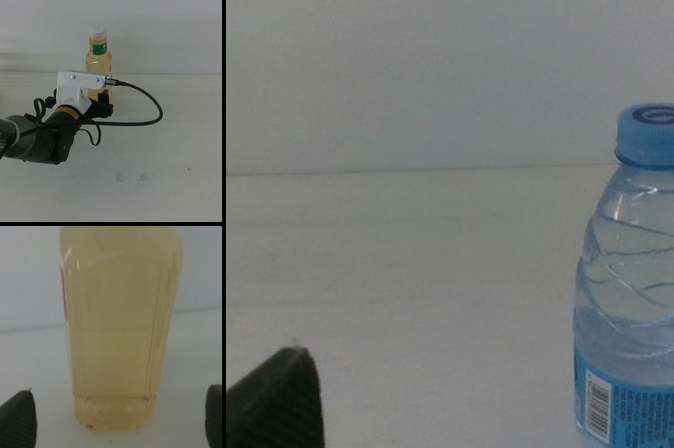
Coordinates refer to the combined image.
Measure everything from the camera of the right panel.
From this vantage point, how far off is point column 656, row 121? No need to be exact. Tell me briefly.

Close to 10 inches.

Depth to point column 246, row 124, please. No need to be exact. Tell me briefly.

Close to 26 inches.

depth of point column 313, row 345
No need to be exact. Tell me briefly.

17 inches, roughly.

